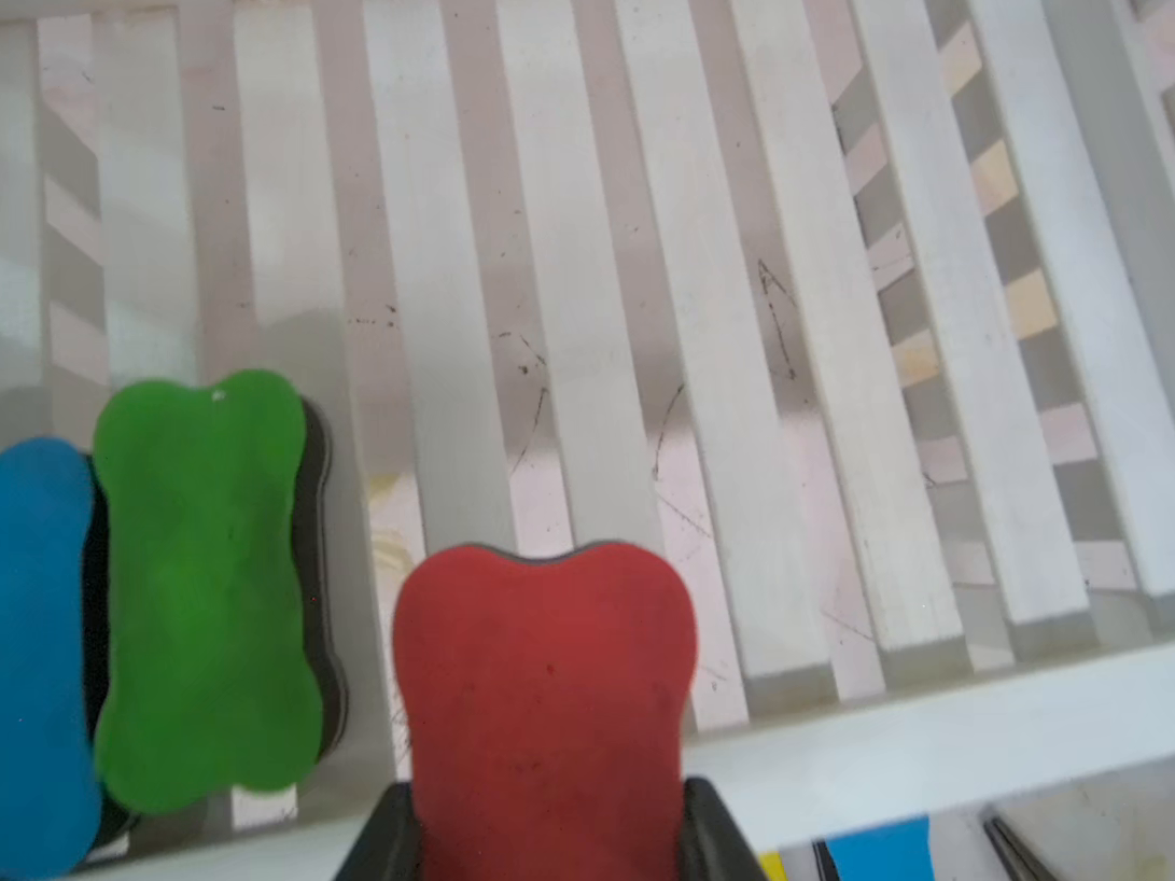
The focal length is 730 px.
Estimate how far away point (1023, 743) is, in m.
0.144
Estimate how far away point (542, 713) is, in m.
0.084
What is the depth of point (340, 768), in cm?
14.1
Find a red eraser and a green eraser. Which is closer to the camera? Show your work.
Red eraser: pixel (542, 655), depth ~ 8.6 cm
Green eraser: pixel (211, 717), depth ~ 12.5 cm
Compare the depths: 8.6 < 12.5
Closer to the camera: red eraser
